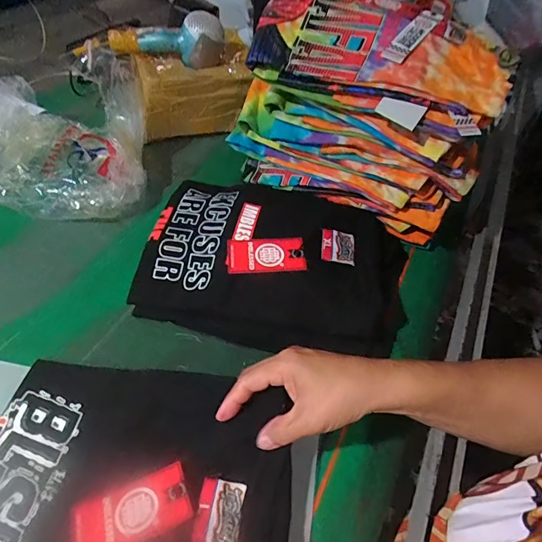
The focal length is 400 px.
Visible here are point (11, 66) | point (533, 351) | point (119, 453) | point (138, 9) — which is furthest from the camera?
point (533, 351)

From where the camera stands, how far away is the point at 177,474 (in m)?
0.34

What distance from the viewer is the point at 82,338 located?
1.486ft

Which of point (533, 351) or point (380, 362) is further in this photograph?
point (533, 351)

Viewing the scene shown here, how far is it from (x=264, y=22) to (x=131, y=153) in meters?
0.26

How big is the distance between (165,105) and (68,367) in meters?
0.46

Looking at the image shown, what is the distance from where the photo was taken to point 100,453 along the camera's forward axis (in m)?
0.36

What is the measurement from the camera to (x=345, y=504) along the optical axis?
1.214 feet

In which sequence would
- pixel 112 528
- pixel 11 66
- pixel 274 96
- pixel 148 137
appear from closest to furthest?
pixel 112 528, pixel 274 96, pixel 148 137, pixel 11 66

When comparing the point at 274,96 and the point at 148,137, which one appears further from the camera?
the point at 148,137

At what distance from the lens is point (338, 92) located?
0.47 meters

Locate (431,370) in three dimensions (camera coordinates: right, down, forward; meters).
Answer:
(0.133, 0.083, 0.334)

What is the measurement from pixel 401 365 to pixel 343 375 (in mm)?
53

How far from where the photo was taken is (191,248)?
48.5 cm

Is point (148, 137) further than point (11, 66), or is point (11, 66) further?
point (11, 66)

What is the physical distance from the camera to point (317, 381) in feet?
1.04

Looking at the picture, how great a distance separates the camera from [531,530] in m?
0.23

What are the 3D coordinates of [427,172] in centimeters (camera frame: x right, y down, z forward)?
(19.2, -12.1, 49.1)

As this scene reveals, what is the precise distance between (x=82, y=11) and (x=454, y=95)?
1140mm

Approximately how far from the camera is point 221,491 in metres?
0.34

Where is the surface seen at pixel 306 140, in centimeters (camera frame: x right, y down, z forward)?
(4.7, -17.3, 53.1)

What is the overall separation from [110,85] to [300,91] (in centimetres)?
36.4

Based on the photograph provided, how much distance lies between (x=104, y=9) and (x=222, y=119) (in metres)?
0.73
